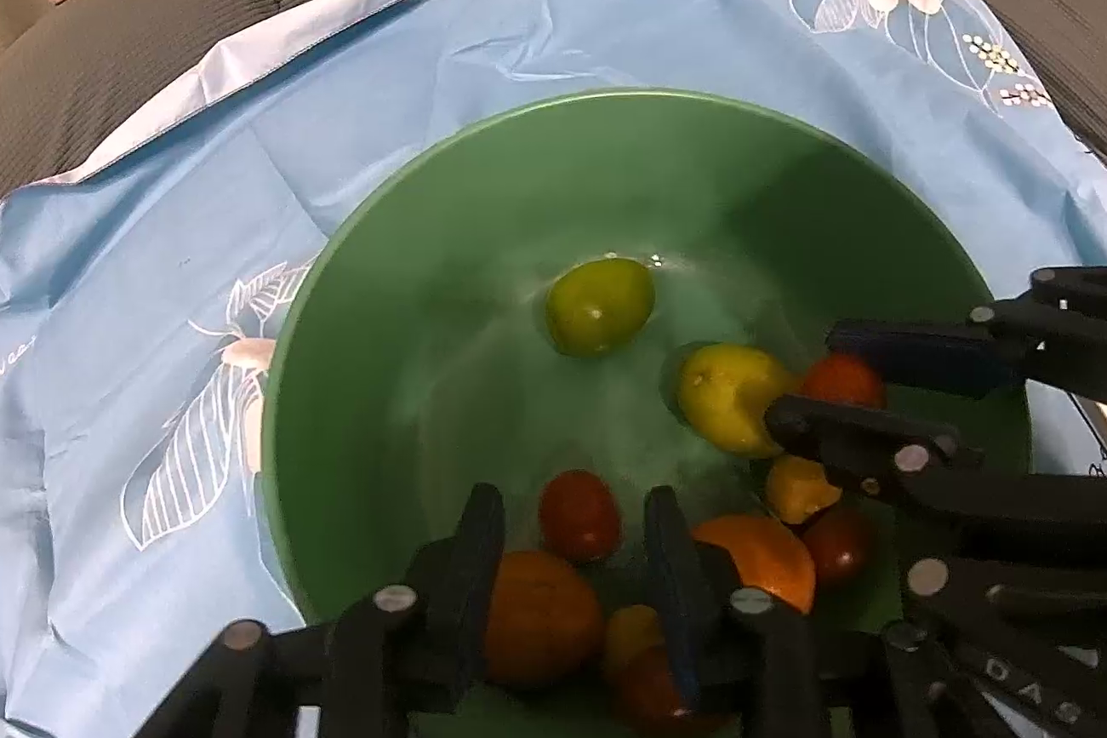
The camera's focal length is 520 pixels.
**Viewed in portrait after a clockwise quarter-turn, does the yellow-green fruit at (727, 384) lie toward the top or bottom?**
Bottom

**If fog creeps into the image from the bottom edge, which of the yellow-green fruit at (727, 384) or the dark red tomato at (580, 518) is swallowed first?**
The dark red tomato

